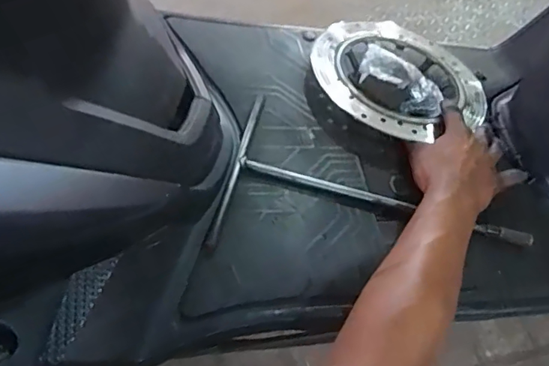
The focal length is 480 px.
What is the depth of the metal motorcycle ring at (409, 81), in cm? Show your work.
Edges: (314, 41), (483, 126)
Actual size ≈ 22.6 cm
Size in the image = √((483 − 314)² + (126 − 41)²) = 189 px
Depth = focal length × actual size ÷ size in the image = 480 × 22.6 ÷ 189 = 57.4 cm
